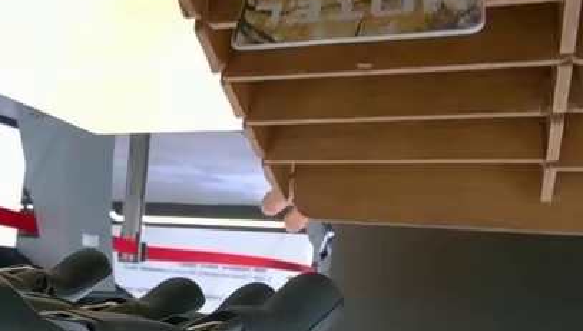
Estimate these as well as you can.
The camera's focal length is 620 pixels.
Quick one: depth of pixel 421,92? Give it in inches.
8.3 inches.

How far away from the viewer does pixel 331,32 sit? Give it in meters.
0.138 meters.

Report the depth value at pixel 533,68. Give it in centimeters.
20.4 centimeters.

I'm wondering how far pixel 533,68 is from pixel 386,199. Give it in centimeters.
7.8 centimeters.

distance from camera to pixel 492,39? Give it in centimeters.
18.6 centimeters.

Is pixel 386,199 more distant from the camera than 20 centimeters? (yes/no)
Yes.

